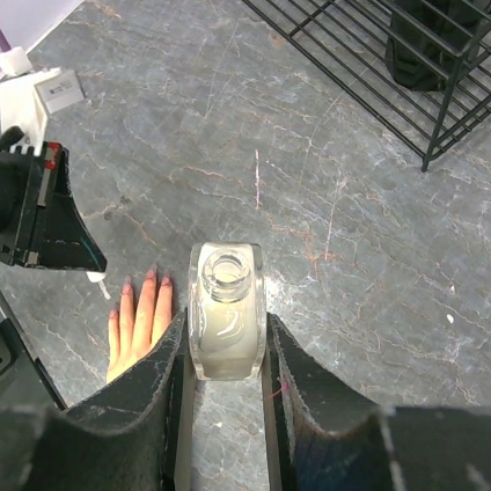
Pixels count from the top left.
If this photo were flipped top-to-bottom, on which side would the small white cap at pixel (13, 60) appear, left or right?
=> Left
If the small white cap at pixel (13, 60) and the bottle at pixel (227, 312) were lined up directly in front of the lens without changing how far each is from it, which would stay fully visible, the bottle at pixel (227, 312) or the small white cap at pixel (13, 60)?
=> The bottle
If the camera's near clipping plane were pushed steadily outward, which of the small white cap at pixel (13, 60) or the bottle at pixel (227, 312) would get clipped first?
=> The bottle
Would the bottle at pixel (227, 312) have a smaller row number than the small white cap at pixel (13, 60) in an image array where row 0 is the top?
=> No
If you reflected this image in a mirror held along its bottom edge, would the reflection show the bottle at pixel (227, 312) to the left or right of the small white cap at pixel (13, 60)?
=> Right
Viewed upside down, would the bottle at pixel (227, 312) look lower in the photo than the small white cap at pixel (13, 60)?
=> No
